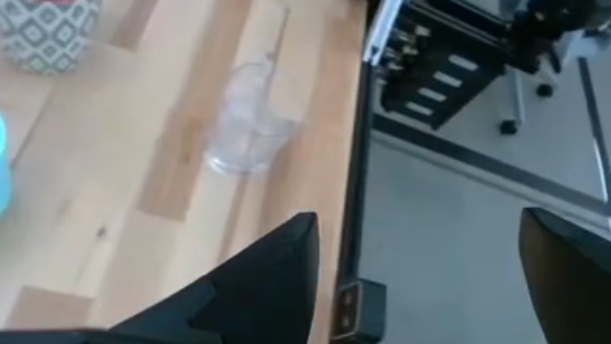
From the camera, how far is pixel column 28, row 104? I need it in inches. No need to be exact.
About 17 inches
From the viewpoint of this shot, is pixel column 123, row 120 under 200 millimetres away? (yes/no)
No
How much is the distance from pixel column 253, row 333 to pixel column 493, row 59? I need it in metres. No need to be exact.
About 0.72 metres
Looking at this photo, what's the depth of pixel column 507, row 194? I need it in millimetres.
About 1775 millimetres
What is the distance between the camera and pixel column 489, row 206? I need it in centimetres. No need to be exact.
About 171 centimetres
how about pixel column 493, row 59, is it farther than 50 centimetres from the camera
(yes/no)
Yes
